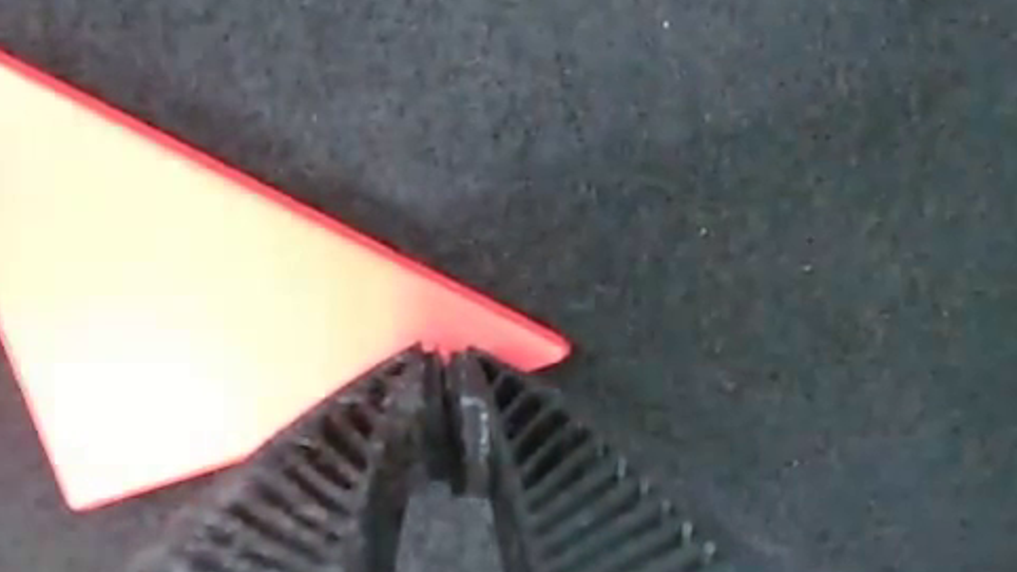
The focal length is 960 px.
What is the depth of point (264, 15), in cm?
12.6
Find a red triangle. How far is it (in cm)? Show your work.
Pixel: (171, 313)
Opposite edges: (63, 492), (228, 168)
Size in pixels = √((228 − 63)² + (492 − 168)²) = 364 px
Physical size ≈ 4.9 cm
Depth = focal length × physical size / size in pixels = 960 × 4.9 / 364 = 12.9 cm
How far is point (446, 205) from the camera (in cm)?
12.9
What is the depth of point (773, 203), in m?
0.129
